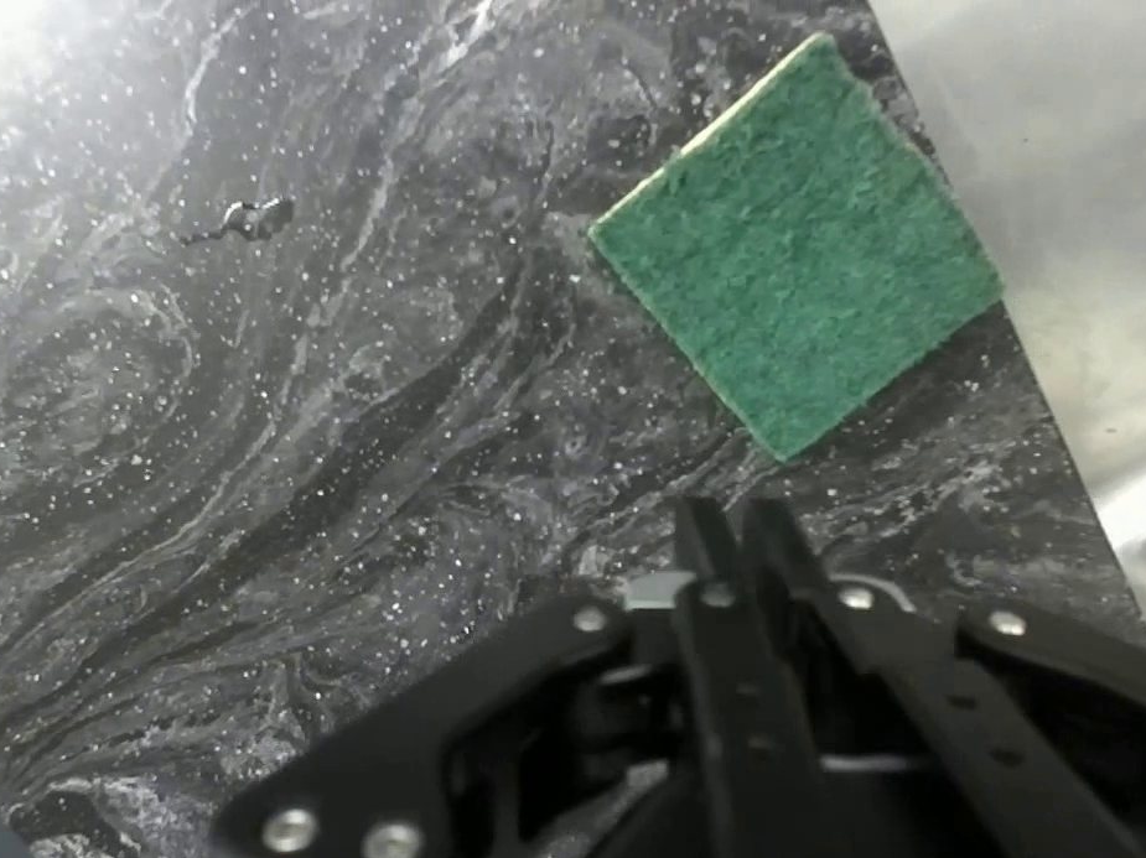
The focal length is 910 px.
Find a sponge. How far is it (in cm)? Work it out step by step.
Pixel: (794, 251)
Edge pixels: (704, 131), (897, 374)
Apparent span = √((897 − 704)² + (374 − 131)²) = 310 px
Actual span ≈ 8.0 cm
Distance from the camera = focal length × actual span ÷ apparent span = 910 × 8.0 ÷ 310 = 23.5 cm
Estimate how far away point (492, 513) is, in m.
0.267
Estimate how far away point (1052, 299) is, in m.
0.375
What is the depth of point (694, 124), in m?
0.228
